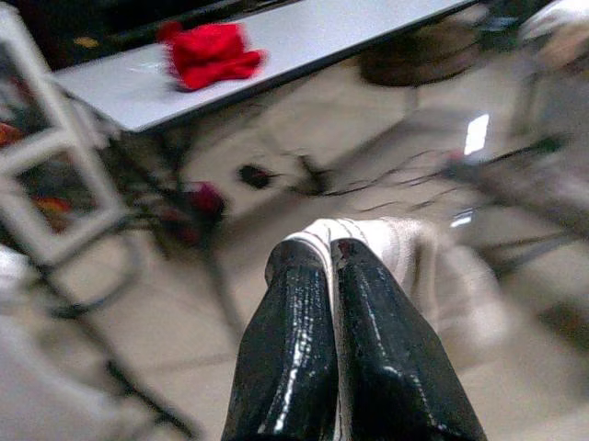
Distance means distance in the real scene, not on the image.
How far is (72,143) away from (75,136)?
0.027m

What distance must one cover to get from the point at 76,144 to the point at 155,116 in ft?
2.856

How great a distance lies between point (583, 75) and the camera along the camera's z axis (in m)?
0.525

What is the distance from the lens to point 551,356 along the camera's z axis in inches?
31.92

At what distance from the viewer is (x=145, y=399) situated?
810mm

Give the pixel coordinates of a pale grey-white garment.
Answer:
(395, 243)

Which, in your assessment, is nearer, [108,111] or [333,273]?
[333,273]

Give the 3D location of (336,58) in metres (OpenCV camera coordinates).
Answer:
(0.084, -0.300, 0.707)

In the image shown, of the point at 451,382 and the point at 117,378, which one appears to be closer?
the point at 451,382

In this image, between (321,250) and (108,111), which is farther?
(108,111)

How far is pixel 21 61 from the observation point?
1113mm

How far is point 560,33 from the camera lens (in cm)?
53.6

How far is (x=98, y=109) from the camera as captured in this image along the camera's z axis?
0.672 meters

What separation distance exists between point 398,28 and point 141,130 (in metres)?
0.554

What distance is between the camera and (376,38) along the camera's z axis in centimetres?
73.6

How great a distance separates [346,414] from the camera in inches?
2.46

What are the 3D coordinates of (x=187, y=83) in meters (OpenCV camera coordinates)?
(-0.184, -0.233, 0.653)
